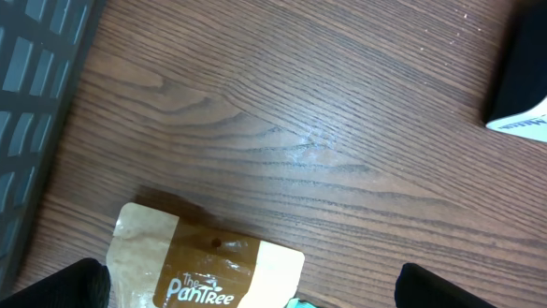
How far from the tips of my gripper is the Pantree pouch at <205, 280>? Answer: Approximately 14.5 centimeters.
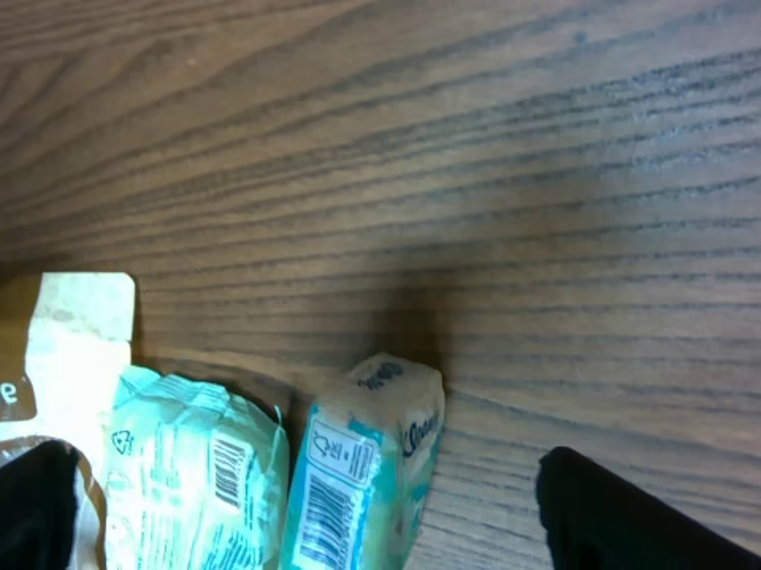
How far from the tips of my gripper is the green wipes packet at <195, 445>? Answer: Approximately 10.1 centimeters.
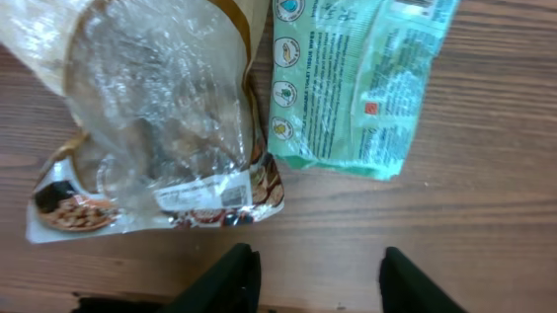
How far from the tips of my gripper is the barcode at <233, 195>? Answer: Approximately 10.2 centimeters.
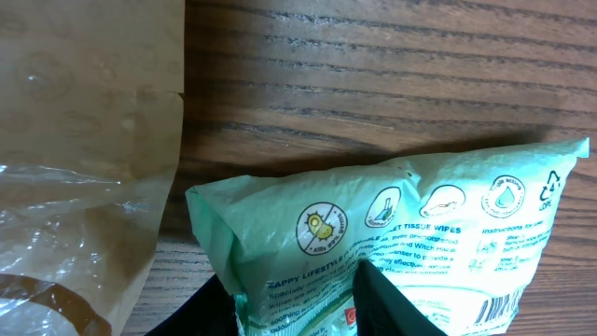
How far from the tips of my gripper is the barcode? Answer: Approximately 7.3 centimeters.
